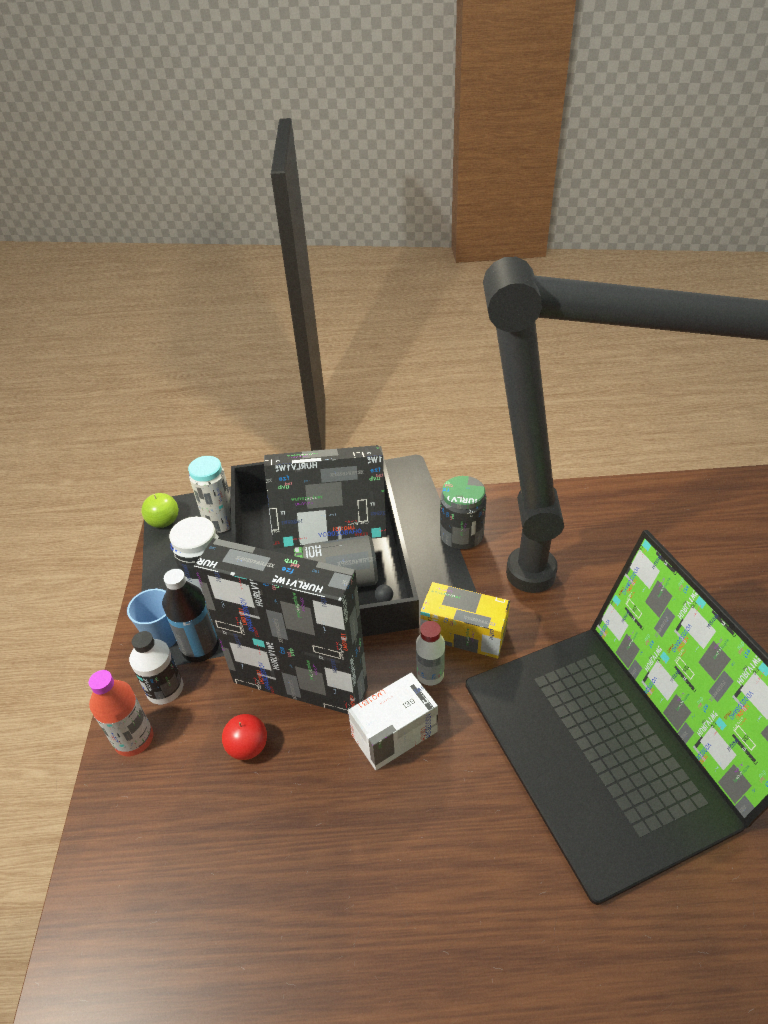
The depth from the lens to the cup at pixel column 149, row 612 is 1.2 m.
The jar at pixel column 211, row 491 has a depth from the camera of 1.3 m.
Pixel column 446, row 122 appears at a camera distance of 3.5 m.
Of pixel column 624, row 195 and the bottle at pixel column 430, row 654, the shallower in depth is the bottle at pixel column 430, row 654.
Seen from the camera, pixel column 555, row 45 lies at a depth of 3.2 m.
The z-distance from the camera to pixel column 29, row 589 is 2.3 m.
